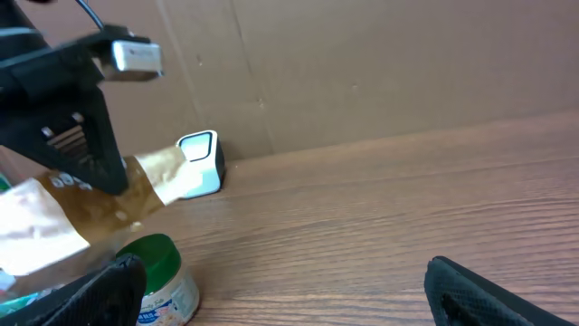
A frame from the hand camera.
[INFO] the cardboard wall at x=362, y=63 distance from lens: 541 millimetres
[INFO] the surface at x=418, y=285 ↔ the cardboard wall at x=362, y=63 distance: 397 millimetres
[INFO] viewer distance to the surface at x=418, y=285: 282 millimetres
